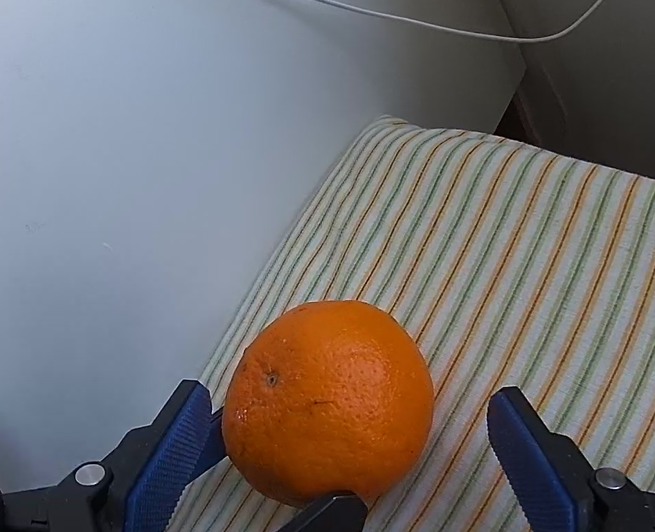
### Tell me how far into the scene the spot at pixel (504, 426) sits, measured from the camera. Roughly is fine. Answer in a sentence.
In camera coordinates, the spot at pixel (504, 426) has a depth of 10cm.

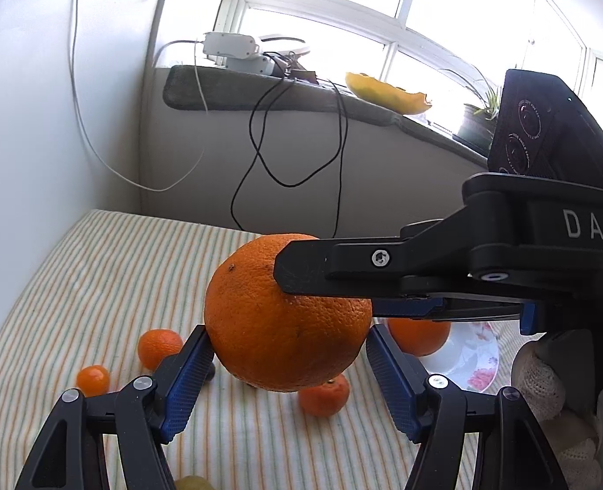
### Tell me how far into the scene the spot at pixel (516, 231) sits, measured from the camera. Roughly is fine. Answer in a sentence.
In camera coordinates, the spot at pixel (516, 231) has a depth of 4cm.

